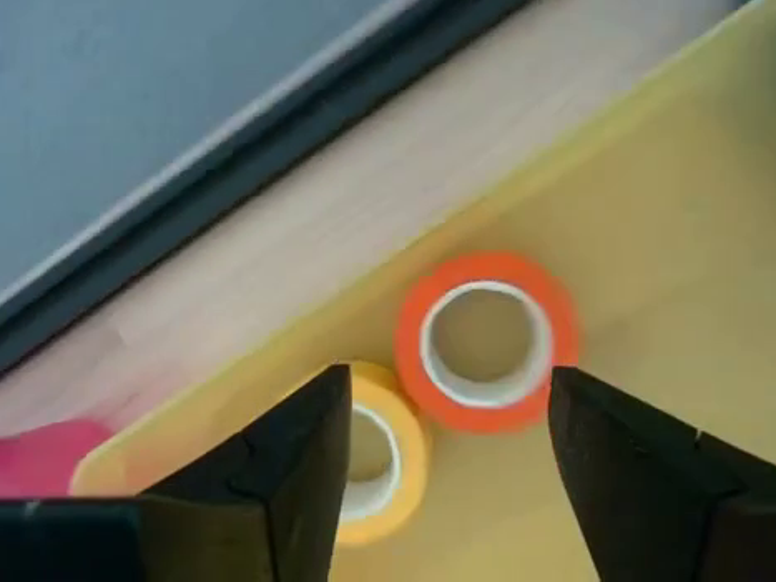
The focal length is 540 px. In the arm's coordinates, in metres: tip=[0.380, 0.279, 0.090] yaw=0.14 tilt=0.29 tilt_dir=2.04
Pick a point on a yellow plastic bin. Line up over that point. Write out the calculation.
Yellow plastic bin: pixel (718, 210)
Where the gripper would land: (448, 321)
Gap right in the picture: about 0.091 m
Gap up in the picture: about 0.040 m
Picture right, in the arm's axes = (cos(yaw), sin(yaw)) = (cos(0.14), sin(0.14)) = (0.990, 0.140)
Picture up, in the arm's axes = (-sin(yaw), cos(yaw)) = (-0.140, 0.990)
Move = gap right * picture right + gap up * picture up = 0.091 * (0.990, 0.140) + 0.040 * (-0.140, 0.990) = (0.084, 0.052) m
Goal = tip + move = (0.380, 0.279) + (0.084, 0.052) = (0.464, 0.331) m
Length of the move = sqrt(0.084^2 + 0.052^2) = 0.099 m
Lined up before the move (within 0.02 m)? 0.099 >= 0.02, so no
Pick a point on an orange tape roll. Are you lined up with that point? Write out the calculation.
Orange tape roll: pixel (494, 406)
Where the gripper would land: (448, 321)
Gap right in the picture: about 0.015 m
Gap up in the picture: about -0.024 m
Picture right, in the arm's axes = (cos(yaw), sin(yaw)) = (cos(0.14), sin(0.14)) = (0.990, 0.140)
Picture up, in the arm's axes = (-sin(yaw), cos(yaw)) = (-0.140, 0.990)
Move = gap right * picture right + gap up * picture up = 0.015 * (0.990, 0.140) + (-0.024) * (-0.140, 0.990) = (0.018, -0.022) m
Goal = tip + move = (0.380, 0.279) + (0.018, -0.022) = (0.398, 0.257) m
Length of the move = sqrt(0.018^2 + (-0.022)^2) = 0.028 m
Lined up (within 0.02 m)? 0.028 >= 0.02, so no
